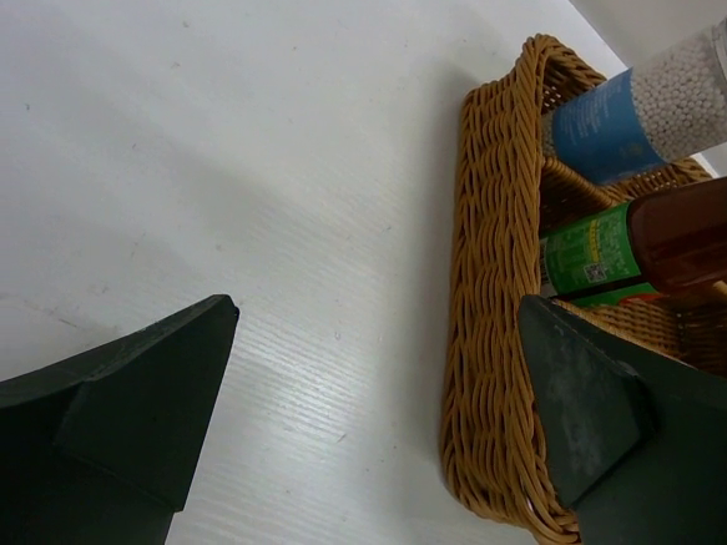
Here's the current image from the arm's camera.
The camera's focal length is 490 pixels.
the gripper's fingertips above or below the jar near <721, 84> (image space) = below
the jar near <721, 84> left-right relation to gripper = right
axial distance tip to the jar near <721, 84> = 13 cm
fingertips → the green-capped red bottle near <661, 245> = 15 cm
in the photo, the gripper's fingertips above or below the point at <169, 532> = above
